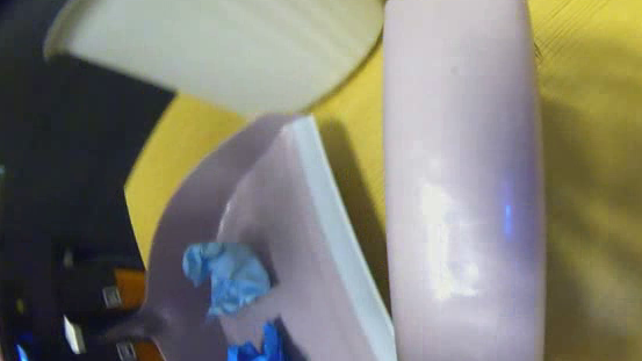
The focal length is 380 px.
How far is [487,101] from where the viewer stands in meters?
0.08

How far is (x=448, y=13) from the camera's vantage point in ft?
0.28

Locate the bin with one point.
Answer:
(228, 7)

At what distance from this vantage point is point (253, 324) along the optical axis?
30.5cm

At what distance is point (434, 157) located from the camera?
83 millimetres

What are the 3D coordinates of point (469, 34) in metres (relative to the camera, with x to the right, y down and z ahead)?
(0.033, -0.044, 0.084)

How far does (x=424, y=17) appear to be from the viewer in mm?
90

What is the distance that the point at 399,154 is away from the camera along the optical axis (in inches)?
3.57

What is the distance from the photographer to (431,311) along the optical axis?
7.8 cm

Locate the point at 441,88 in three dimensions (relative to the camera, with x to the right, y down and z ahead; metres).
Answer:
(0.027, -0.026, 0.084)

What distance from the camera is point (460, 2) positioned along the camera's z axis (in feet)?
0.28
